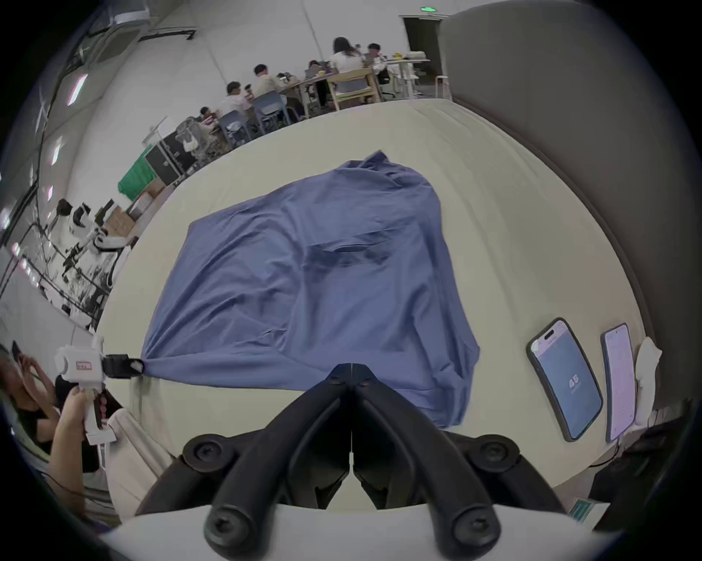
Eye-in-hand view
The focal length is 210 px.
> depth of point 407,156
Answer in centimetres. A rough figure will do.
About 44 centimetres
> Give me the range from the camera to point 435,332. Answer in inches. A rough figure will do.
About 9 inches
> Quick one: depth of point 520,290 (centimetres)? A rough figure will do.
About 22 centimetres
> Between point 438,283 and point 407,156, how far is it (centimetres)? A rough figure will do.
About 36 centimetres
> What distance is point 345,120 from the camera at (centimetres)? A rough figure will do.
About 76 centimetres
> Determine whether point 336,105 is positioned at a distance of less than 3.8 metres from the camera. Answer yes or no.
Yes
